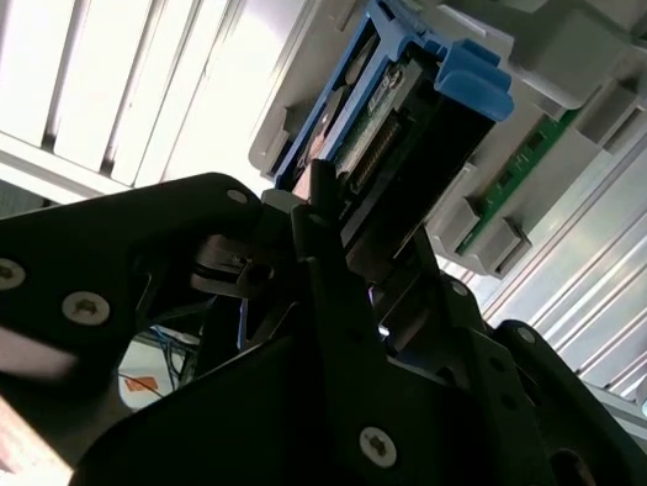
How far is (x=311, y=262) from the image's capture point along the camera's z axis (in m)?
0.098

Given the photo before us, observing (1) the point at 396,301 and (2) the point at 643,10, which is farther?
(2) the point at 643,10

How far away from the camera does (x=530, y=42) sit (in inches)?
6.42

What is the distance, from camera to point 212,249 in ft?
0.346

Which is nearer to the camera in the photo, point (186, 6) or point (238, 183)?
point (238, 183)

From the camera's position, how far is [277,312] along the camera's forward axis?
0.345 ft

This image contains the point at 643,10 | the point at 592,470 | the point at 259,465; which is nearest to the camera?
the point at 259,465

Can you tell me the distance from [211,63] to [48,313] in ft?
0.878

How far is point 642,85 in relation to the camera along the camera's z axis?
0.989 ft

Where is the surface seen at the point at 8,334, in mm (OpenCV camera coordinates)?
(-41, 12, 63)

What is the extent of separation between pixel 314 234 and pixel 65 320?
56mm

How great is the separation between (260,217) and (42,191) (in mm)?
299

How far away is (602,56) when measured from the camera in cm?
16.0

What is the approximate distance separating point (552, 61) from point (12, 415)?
173 mm

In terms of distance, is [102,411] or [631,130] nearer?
[102,411]

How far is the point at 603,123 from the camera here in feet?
0.985

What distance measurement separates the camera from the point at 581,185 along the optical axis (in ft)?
1.135

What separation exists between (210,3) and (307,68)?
6.7 cm

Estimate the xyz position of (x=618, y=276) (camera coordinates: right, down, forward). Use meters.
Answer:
(0.238, 0.027, 0.390)

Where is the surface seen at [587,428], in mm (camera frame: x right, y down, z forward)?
(55, 38, 100)

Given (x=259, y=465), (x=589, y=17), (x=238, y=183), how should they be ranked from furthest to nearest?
(x=589, y=17)
(x=238, y=183)
(x=259, y=465)

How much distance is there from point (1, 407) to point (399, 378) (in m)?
0.059

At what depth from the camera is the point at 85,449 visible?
6.3 centimetres
